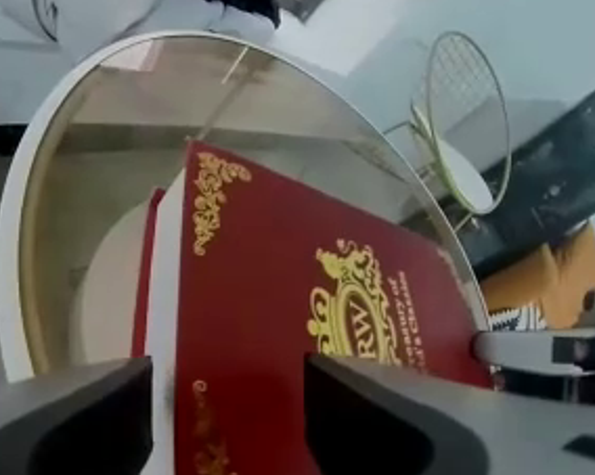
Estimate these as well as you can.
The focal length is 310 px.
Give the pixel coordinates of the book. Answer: (279, 298)
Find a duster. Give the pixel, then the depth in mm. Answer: I'd need a view that shows the duster, and this one doesn't.
